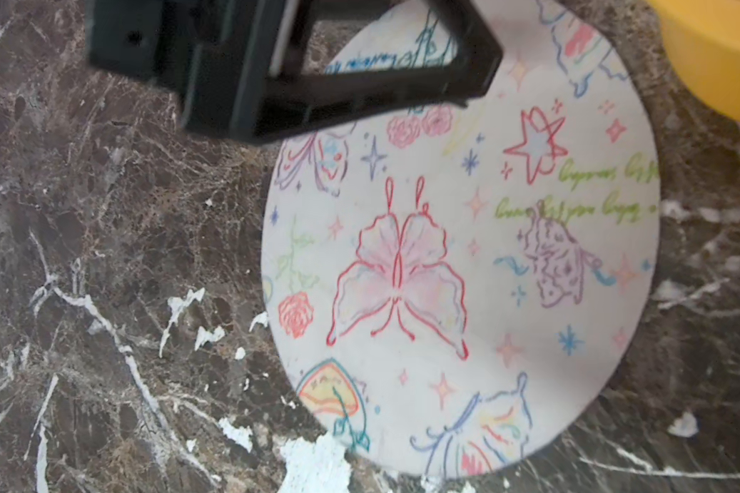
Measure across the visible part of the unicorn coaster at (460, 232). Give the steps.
Physical size ≈ 17.3 cm
Edges: (297, 391), (642, 107)
Size in pixels = √((642 − 297)² + (391 − 107)²) = 447 px
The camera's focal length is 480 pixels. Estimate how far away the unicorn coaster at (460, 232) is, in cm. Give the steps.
Distance = focal length × physical size ÷ size in pixels = 480 × 17.3 ÷ 447 = 18.6 cm
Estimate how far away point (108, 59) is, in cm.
10.7
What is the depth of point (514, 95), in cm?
18.5
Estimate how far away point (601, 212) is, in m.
0.166
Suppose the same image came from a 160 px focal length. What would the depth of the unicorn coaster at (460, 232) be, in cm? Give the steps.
Distance = focal length × physical size ÷ size in pixels = 160 × 17.3 ÷ 447 = 6.2 cm
